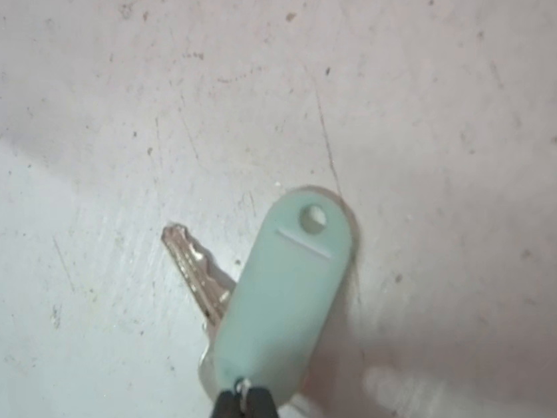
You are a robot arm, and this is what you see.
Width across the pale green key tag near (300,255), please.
22mm
